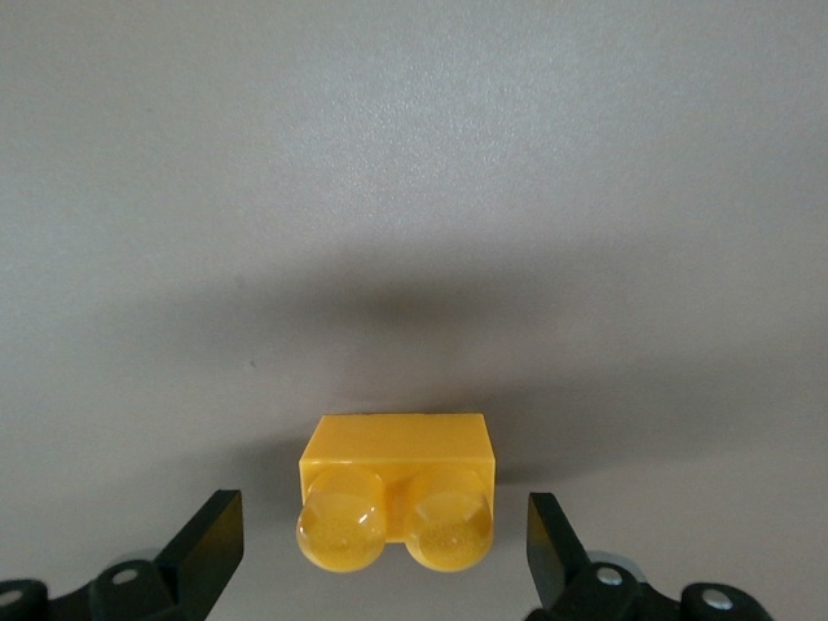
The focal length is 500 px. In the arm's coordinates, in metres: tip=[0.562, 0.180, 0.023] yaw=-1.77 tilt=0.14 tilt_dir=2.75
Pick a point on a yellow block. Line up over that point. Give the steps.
Yellow block: pixel (386, 478)
Where the gripper would land: (386, 505)
Error right in the image ≈ 0.000 m
Error up in the image ≈ 0.008 m
Image right, in the arm's axes = (cos(yaw), sin(yaw)) = (cos(-1.77), sin(-1.77)) = (-0.198, -0.980)
Image up, in the arm's axes = (-sin(yaw), cos(yaw)) = (0.980, -0.198)
Move = error right × image right + error up × image up = 0.000 × (-0.198, -0.980) + 0.008 × (0.980, -0.198) = (0.008, -0.002) m
Target = tip + move = (0.562, 0.180) + (0.008, -0.002) = (0.570, 0.178) m
Length of the move = √(0.008² + (-0.002)²) = 0.008 m
Lined up already (within 0.02 m)? 0.008 < 0.02, so yes
